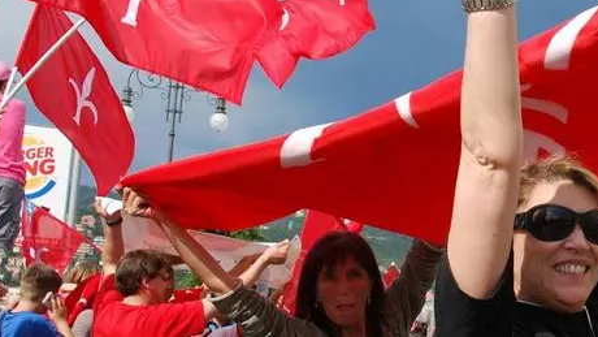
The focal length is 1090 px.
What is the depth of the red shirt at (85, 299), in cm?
799.2
